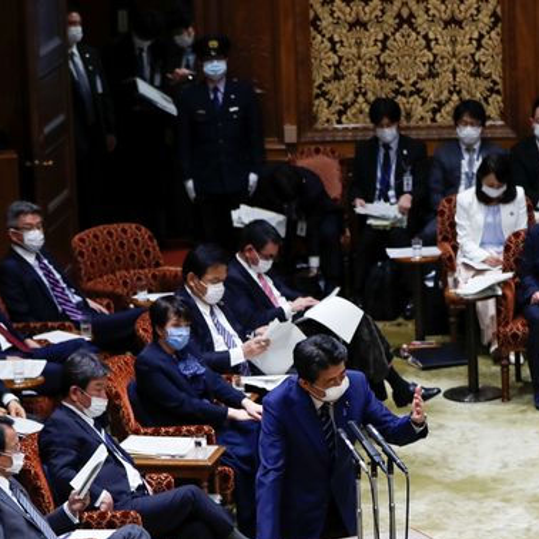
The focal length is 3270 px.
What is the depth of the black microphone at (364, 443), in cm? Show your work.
Edges: (352, 421), (385, 472)
Physical size across the view ≈ 19.3 cm
Size in pixels = sqrt((385 - 352)^2 + (472 - 421)^2) = 61 px
Distance = focal length * physical size / size in pixels = 3270 * 19.3 / 61 = 1034.6 cm
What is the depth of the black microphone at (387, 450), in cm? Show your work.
Edges: (368, 424), (405, 475)
Physical size across the view ≈ 19.6 cm
Size in pixels = sqrt((405 - 368)^2 + (475 - 424)^2) = 63 px
Distance = focal length * physical size / size in pixels = 3270 * 19.6 / 63 = 1017.3 cm
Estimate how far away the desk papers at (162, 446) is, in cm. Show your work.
Edges: (119, 444), (196, 447)
Physical size across the view ≈ 34.2 cm
Size in pixels = sqrt((196 - 119)^2 + (447 - 444)^2) = 77 px
Distance = focal length * physical size / size in pixels = 3270 * 34.2 / 77 = 1452.4 cm
